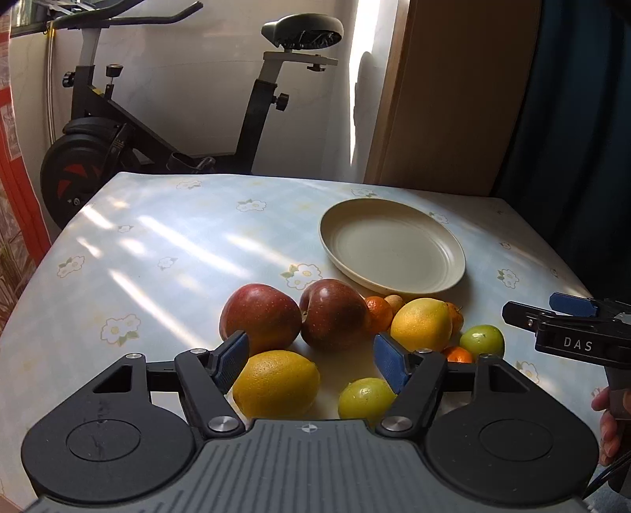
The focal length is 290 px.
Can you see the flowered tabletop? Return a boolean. True
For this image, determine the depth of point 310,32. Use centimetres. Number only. 53.7
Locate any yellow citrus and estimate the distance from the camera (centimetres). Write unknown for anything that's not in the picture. 276,385, 19.4 centimetres
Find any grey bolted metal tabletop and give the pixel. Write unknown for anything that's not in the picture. unknown
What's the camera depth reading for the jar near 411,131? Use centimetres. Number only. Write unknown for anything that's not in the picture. unknown
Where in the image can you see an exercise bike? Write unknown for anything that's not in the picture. 130,130
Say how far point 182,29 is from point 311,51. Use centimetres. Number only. 51.9
